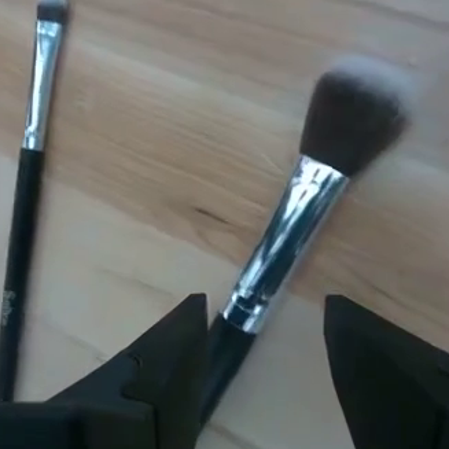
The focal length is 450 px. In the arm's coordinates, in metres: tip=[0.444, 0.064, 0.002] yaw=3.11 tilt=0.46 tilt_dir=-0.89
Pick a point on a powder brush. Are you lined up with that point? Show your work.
Powder brush: at (294, 231)
Going straight down, the gripper lands at: (272, 302)
Error right in the image ≈ 0.006 m
Error up in the image ≈ 0.018 m
Image right, in the arm's axes = (cos(yaw), sin(yaw)) = (cos(3.11), sin(3.11)) = (-1.000, 0.032)
Image up, in the arm's axes = (-sin(yaw), cos(yaw)) = (-0.032, -1.000)
Move = error right × image right + error up × image up = 0.006 × (-1.000, 0.032) + 0.018 × (-0.032, -1.000) = (-0.007, -0.018) m
Target = tip + move = (0.444, 0.064) + (-0.007, -0.018) = (0.437, 0.046) m
Distance to move = √((-0.007)² + (-0.018)²) = 0.019 m
Lined up (within 0.02 m)? 0.019 < 0.02, so yes
